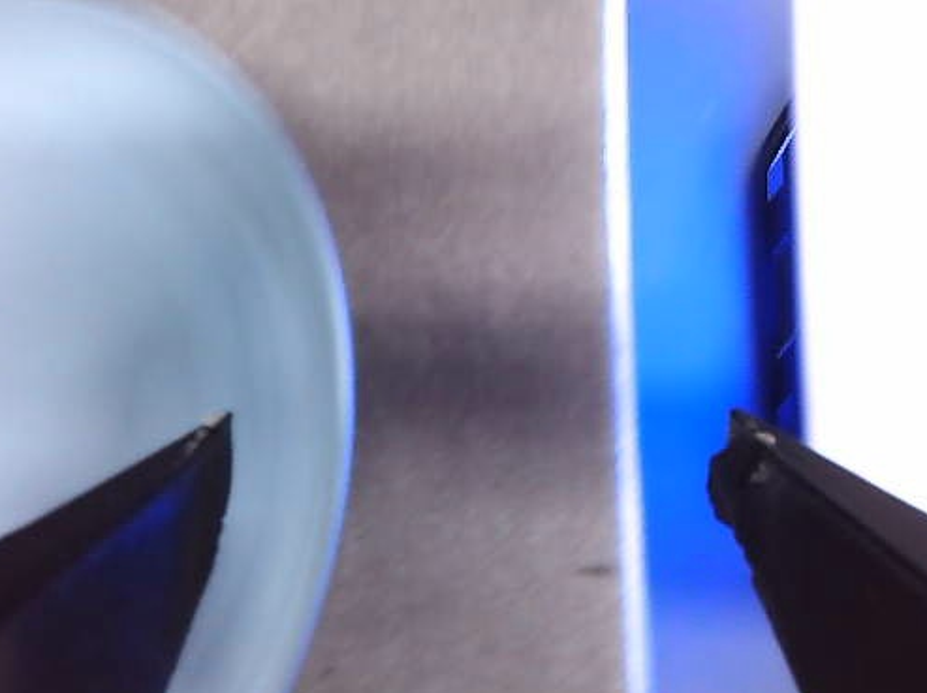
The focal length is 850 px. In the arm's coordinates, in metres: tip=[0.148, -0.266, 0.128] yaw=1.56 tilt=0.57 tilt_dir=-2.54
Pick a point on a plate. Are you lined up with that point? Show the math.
Plate: at (72, 288)
Spot straight below the gripper: (620, 403)
Offset right in the image: about -0.127 m
Offset up in the image: about 0.032 m
Image right, in the arm's axes = (cos(yaw), sin(yaw)) = (cos(1.56), sin(1.56)) = (0.011, 1.000)
Image up, in the arm's axes = (-sin(yaw), cos(yaw)) = (-1.000, 0.011)
Move = offset right * image right + offset up * image up = -0.127 * (0.011, 1.000) + 0.032 * (-1.000, 0.011) = (-0.033, -0.127) m
Goal = tip + move = (0.148, -0.266) + (-0.033, -0.127) = (0.115, -0.393) m
Distance to move = sqrt((-0.033)^2 + (-0.127)^2) = 0.131 m
Lined up (within 0.02 m)? 0.131 >= 0.02, so no
